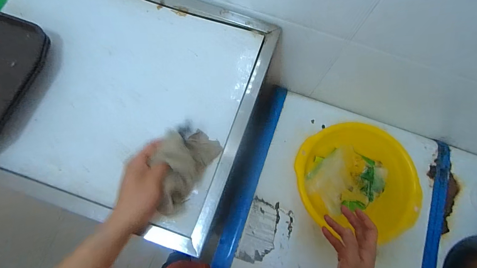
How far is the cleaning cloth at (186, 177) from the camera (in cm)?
44.9
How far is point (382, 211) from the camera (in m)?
0.632
